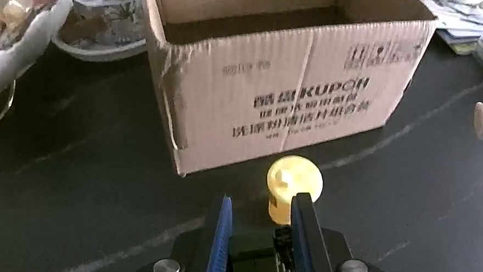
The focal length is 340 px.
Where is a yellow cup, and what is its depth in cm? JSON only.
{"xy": [291, 175], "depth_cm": 25.4}
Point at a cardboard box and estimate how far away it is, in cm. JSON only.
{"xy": [275, 48], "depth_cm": 22.0}
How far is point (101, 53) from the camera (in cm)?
38.3
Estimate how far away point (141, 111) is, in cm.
35.5
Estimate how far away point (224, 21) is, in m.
0.34
